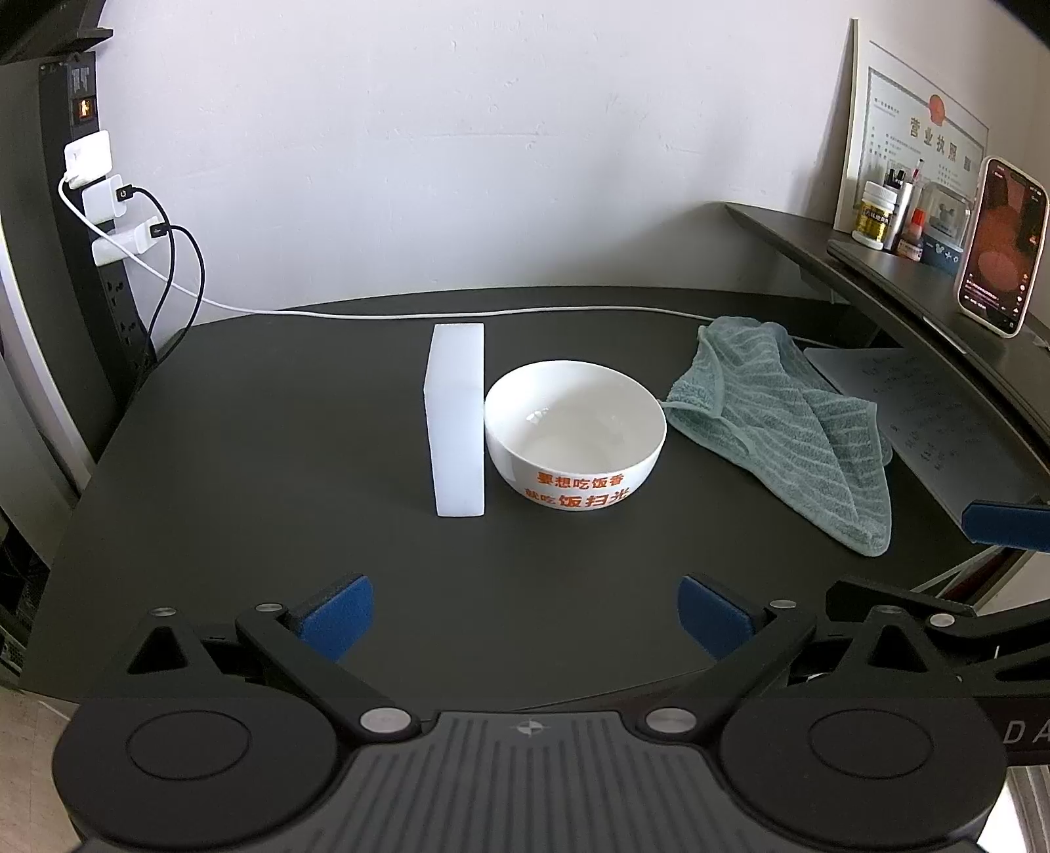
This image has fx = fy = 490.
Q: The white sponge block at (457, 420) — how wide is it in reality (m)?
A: 0.032 m
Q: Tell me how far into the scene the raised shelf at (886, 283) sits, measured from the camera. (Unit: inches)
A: 12.9 in
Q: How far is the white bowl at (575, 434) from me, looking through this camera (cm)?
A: 36.0 cm
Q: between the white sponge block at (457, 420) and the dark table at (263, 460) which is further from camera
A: the dark table
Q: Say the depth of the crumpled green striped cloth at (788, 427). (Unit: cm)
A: 39.1 cm
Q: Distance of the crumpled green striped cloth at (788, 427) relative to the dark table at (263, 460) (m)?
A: 0.442 m
